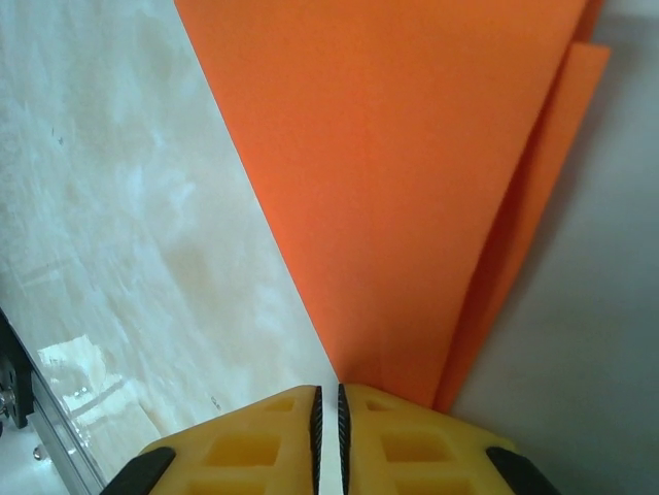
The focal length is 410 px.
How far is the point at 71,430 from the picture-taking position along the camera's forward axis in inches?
10.00

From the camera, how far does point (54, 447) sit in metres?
0.290

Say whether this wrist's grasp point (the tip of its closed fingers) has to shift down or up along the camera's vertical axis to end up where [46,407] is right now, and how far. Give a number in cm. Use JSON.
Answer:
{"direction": "down", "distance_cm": 7.6}

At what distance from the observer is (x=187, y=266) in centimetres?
13.0

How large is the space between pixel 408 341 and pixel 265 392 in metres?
0.056

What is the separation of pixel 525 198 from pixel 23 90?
24.2cm

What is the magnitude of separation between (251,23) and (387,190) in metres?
0.044

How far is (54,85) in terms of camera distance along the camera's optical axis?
175 millimetres

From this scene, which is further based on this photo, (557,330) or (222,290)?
(222,290)

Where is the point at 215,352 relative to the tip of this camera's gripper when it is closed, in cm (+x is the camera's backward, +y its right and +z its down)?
(-3.5, -3.7, -0.4)

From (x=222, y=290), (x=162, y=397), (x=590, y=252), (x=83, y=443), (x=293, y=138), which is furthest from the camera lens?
(x=83, y=443)

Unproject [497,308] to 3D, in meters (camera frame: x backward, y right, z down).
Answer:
(-0.067, 0.028, 0.010)

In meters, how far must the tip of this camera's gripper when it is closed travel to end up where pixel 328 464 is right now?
0.022

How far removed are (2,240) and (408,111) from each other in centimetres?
32.5

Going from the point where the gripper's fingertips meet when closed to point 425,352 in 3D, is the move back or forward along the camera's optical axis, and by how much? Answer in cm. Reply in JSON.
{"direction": "back", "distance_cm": 1.8}

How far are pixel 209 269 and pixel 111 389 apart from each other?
4.57 inches

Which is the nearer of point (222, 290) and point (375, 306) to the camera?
point (375, 306)

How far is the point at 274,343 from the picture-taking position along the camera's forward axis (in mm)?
109

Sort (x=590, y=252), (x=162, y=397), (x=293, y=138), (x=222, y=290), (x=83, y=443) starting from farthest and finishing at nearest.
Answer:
1. (x=83, y=443)
2. (x=162, y=397)
3. (x=222, y=290)
4. (x=293, y=138)
5. (x=590, y=252)

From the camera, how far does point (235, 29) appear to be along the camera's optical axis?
0.084 m

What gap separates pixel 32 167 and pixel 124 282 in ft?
0.347

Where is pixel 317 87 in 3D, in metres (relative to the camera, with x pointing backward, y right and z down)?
(-0.073, -0.002, -0.030)

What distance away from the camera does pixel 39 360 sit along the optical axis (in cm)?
27.4

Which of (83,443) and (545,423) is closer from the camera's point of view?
(545,423)

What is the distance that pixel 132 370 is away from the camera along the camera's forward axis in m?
0.174

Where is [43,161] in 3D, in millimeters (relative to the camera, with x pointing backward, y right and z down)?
(-200, -143, -45)

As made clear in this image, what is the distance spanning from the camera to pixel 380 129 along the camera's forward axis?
0.222 feet
